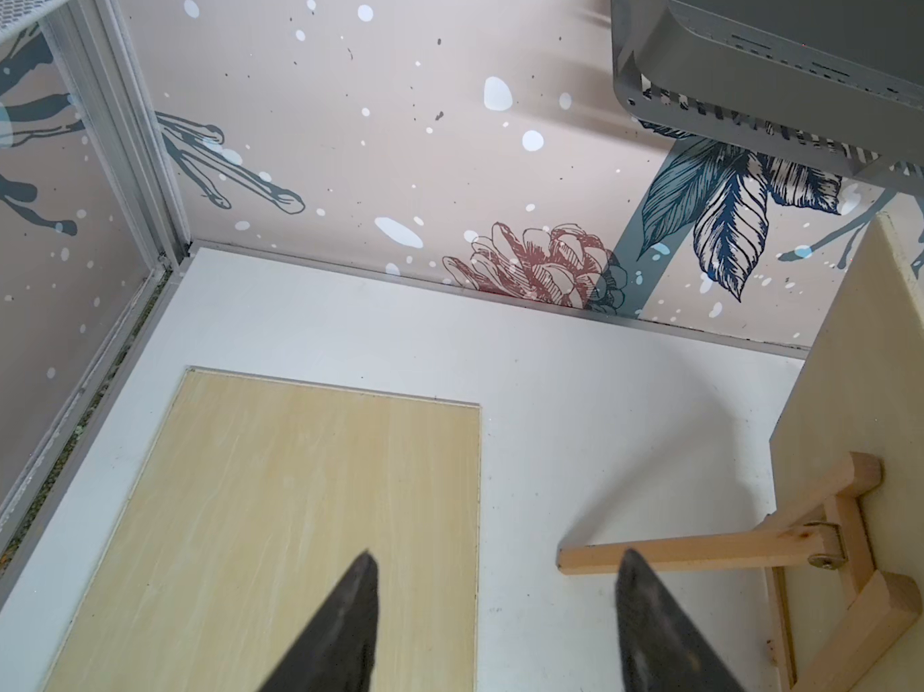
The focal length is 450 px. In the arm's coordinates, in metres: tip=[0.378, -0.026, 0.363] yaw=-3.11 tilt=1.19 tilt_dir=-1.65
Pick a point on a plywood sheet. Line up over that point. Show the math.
Plywood sheet: pixel (289, 475)
Going straight down, the gripper lands at: (376, 687)
Gap right in the picture: about -0.101 m
Gap up in the picture: about 0.143 m
Picture right, in the arm's axes = (cos(yaw), sin(yaw)) = (cos(-3.11), sin(-3.11)) = (-1.000, -0.032)
Picture up, in the arm's axes = (-sin(yaw), cos(yaw)) = (0.032, -1.000)
Move = gap right * picture right + gap up * picture up = -0.101 * (-1.000, -0.032) + 0.143 * (0.032, -1.000) = (0.106, -0.140) m
Goal = tip + move = (0.378, -0.026) + (0.106, -0.140) = (0.484, -0.166) m
Distance to move = sqrt(0.106^2 + (-0.140)^2) = 0.176 m
Lined up to begin with (within 0.02 m)? 0.176 >= 0.02, so no
